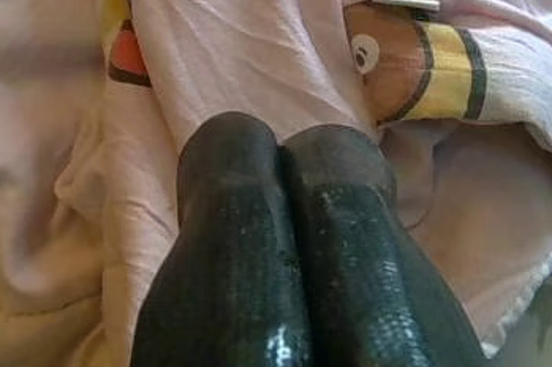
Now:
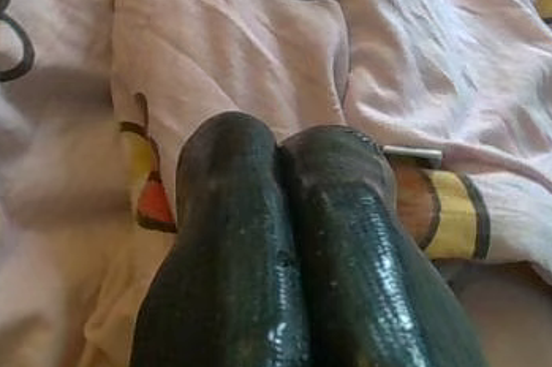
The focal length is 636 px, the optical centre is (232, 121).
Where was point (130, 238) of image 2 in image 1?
[102, 92]
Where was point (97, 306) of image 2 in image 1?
[66, 161]
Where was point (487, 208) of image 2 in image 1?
[486, 64]
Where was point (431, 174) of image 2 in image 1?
[425, 27]
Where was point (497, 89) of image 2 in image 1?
out of view
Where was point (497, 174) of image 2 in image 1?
[501, 29]
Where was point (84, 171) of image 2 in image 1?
[52, 19]
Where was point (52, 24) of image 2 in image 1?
out of view
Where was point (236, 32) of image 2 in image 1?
out of view
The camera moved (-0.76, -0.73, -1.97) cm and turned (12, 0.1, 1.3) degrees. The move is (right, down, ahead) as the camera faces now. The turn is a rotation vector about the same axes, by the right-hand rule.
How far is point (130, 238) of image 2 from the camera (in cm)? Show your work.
Match in image 1: (102, 92)
Lens distortion: small
Without the rotation = (102, 92) rotated by (-12, -0.1, -1.3) degrees = (100, 229)
Disparity in x = 100 - 130 = -30 px
Pixels from centre = 100 - 232 = -132 px
Depth = (focal length * move right - pixels from centre * move ahead) / disparity = (636 * (-0.76) - (-132) * (-1.97)) / (-30) = (-483.36 - 260.04) / (-30) = -743.4 / (-30) = 24.8 cm
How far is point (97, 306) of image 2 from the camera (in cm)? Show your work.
Match in image 1: (66, 161)
Lens distortion: small
Without the rotation = (66, 161) rotated by (-12, -0.1, -1.3) degrees = (61, 303)
Disparity in x = 61 - 97 = -36 px
Pixels from centre = 61 - 232 = -171 px
Depth = (focal length * move right - pixels from centre * move ahead) / disparity = (636 * (-0.76) - (-171) * (-1.97)) / (-36) = (-483.36 - 336.87) / (-36) = -820.23 / (-36) = 22.8 cm
